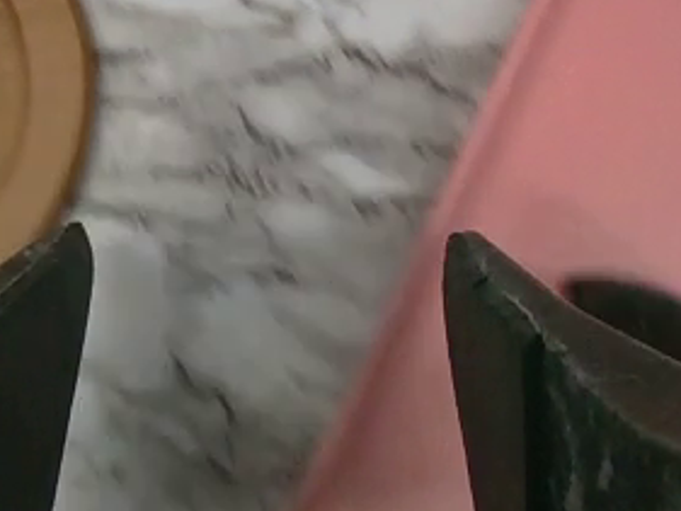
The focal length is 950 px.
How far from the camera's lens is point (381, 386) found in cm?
17.3

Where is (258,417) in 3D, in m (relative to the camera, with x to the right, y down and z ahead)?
(-0.015, 0.028, 0.173)

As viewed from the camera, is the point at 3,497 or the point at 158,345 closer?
the point at 3,497

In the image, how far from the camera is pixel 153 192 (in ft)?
0.557

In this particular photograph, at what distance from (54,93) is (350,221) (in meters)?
0.057

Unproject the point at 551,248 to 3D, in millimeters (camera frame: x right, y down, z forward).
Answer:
(38, -2, 175)

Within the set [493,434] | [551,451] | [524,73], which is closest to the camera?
[551,451]

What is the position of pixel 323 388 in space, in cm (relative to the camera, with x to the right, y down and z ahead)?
(-0.3, 2.3, 17.4)

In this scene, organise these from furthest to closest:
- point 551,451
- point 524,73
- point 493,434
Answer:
point 524,73 > point 493,434 > point 551,451

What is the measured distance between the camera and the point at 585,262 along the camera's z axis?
17.6 centimetres

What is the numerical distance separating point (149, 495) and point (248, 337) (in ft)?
0.106

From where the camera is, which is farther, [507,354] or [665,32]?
[665,32]

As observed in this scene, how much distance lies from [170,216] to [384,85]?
0.045m

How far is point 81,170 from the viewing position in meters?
0.168

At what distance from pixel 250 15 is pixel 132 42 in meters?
0.022

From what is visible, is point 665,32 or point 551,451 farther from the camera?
point 665,32

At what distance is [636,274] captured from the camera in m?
0.177

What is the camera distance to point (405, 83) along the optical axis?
173 mm

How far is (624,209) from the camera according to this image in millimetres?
176

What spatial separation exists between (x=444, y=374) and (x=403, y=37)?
6.1 cm

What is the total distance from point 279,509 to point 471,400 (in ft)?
0.193

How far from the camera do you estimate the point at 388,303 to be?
6.81 inches

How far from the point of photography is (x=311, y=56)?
171 millimetres
